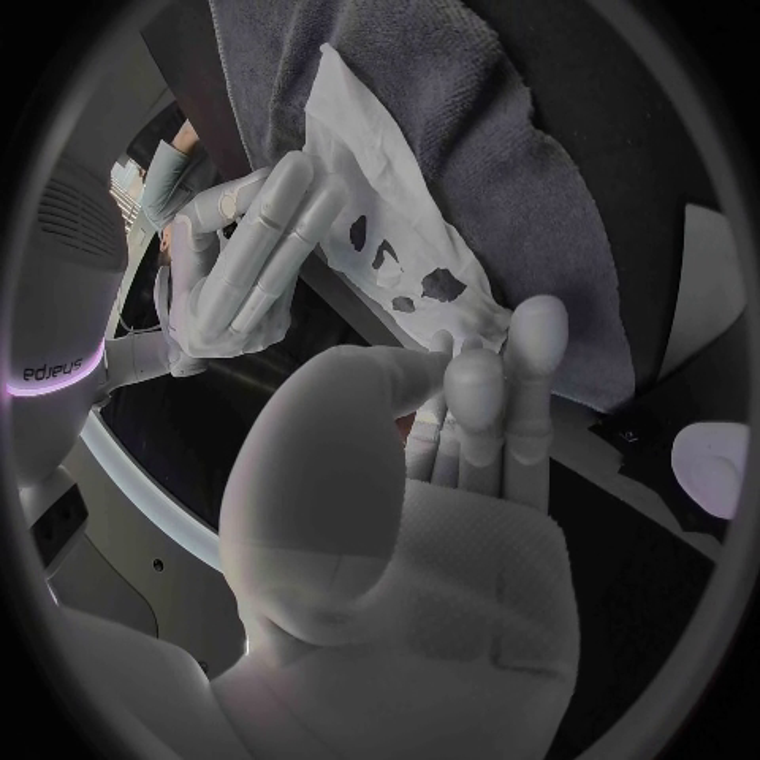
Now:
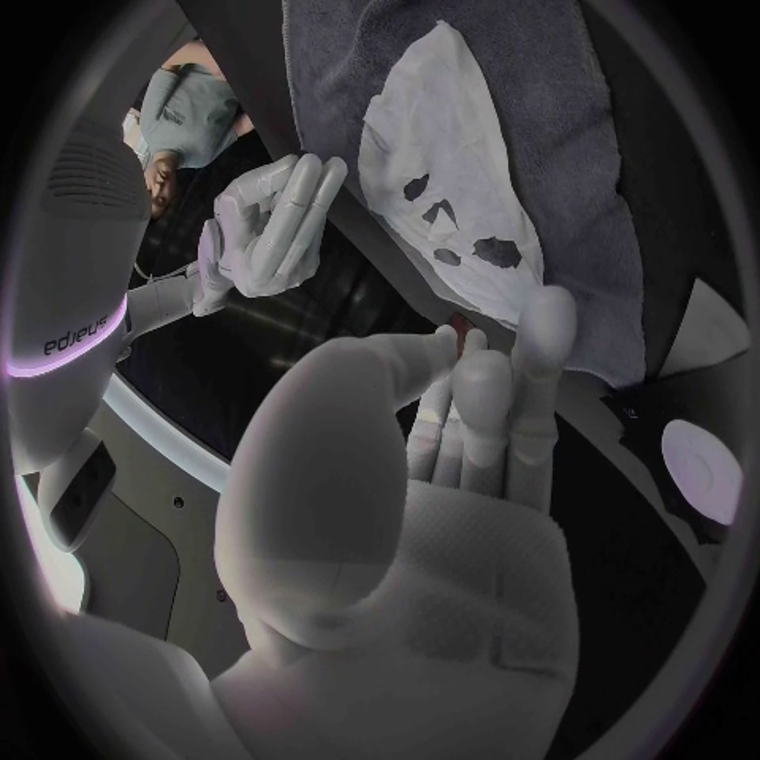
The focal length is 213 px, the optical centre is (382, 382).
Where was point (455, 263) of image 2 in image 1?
[410, 310]
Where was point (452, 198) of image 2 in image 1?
[390, 237]
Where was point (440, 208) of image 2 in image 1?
[384, 251]
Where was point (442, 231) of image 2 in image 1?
[390, 275]
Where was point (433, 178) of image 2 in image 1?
[369, 219]
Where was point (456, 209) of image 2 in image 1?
[396, 248]
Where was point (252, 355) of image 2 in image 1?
[235, 419]
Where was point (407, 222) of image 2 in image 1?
[363, 274]
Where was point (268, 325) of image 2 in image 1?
[251, 389]
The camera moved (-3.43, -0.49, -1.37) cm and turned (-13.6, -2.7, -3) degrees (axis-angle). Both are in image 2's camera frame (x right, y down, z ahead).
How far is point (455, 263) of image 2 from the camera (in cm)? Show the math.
Same point in image 1: (410, 310)
Lens distortion: too large to triangulate
Depth by eye ≈ 20.7 cm
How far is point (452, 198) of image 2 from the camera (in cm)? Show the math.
Same point in image 1: (390, 237)
Lens distortion: too large to triangulate
Depth by eye ≈ 12.7 cm
